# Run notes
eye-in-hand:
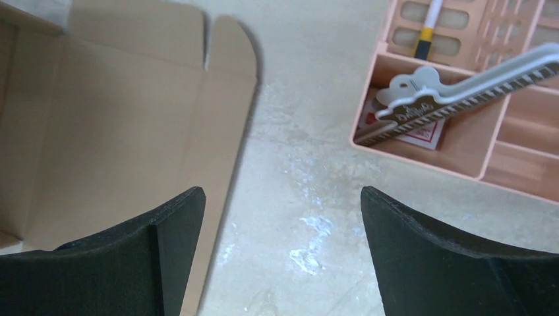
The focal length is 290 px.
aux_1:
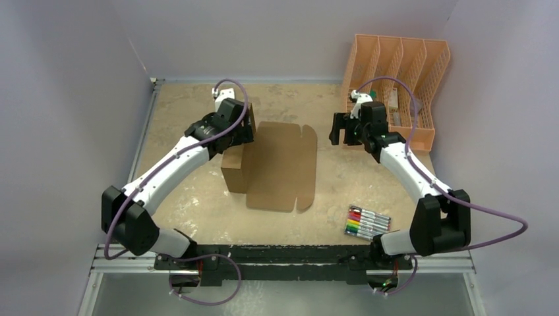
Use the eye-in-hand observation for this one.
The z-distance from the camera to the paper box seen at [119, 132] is 31.8 cm.
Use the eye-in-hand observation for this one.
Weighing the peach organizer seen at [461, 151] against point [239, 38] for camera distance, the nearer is the peach organizer seen at [461, 151].
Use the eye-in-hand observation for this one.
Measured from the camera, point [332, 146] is 27.7 cm away.
